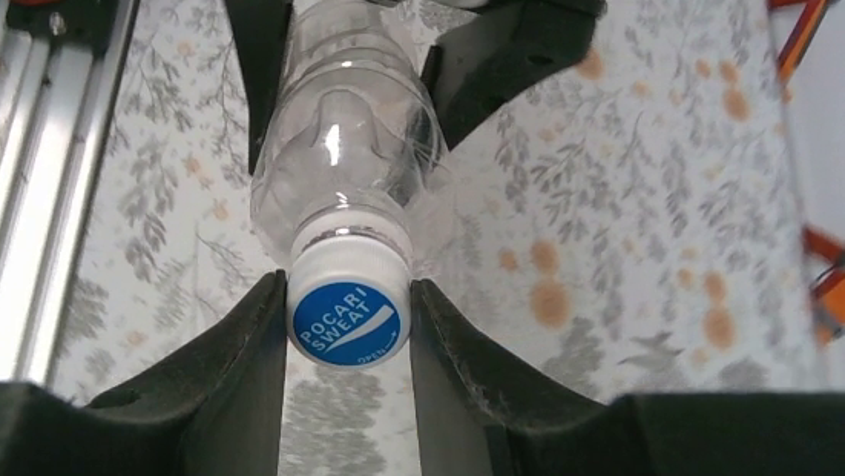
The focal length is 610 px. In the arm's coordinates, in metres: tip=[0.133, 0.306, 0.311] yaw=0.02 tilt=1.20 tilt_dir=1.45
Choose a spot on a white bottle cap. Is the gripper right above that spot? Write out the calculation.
White bottle cap: at (348, 315)
Going straight down, the gripper lands at: (350, 290)
Gap right in the picture ≈ -0.004 m
Gap up in the picture ≈ -0.008 m
Picture right, in the arm's axes = (cos(yaw), sin(yaw)) = (cos(0.02), sin(0.02)) = (1.000, 0.020)
Picture up, in the arm's axes = (-sin(yaw), cos(yaw)) = (-0.020, 1.000)
Move = gap right × picture right + gap up × picture up = -0.004 × (1.000, 0.020) + (-0.008) × (-0.020, 1.000) = (-0.004, -0.008) m
New position = tip + move = (0.133, 0.306) + (-0.004, -0.008) = (0.129, 0.298) m
Length of the move = √((-0.004)² + (-0.008)²) = 0.009 m
Lined up (within 0.02 m)? 0.009 < 0.02, so yes
